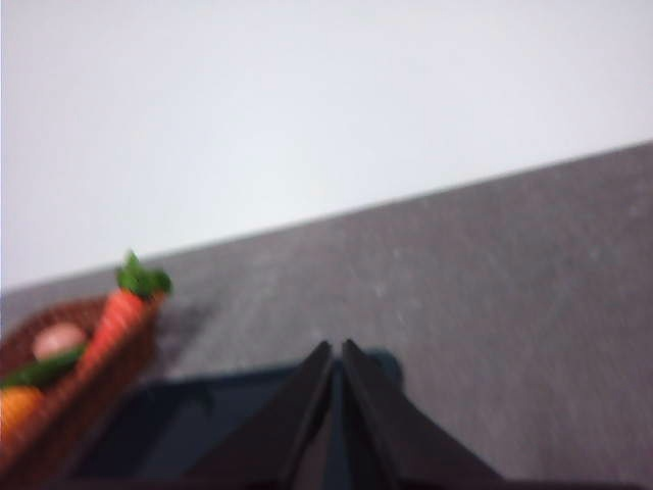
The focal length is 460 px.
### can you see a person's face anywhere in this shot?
no, there isn't one

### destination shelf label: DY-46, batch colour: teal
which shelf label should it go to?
DY-46

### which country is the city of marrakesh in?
morocco

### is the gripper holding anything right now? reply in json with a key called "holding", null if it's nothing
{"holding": null}

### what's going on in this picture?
a robot gripper is over a dark container on a grey speckled surface, with a brown basket of produce-like items off to the left and a pale wall behind.

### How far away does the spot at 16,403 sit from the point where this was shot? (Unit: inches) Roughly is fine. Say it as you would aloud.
Seventeen inches.

